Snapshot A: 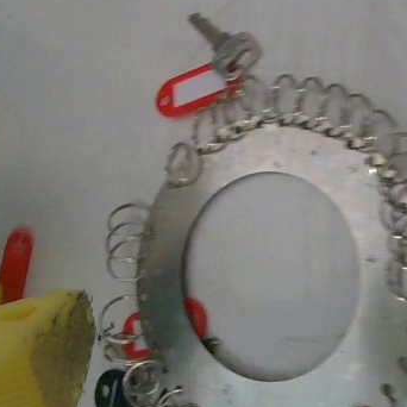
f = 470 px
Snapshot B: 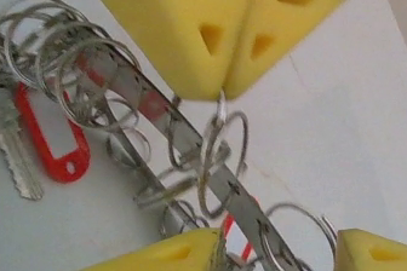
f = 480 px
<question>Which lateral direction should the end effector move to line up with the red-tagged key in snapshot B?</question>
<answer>Left</answer>
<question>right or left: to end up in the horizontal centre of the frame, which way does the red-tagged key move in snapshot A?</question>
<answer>Right</answer>
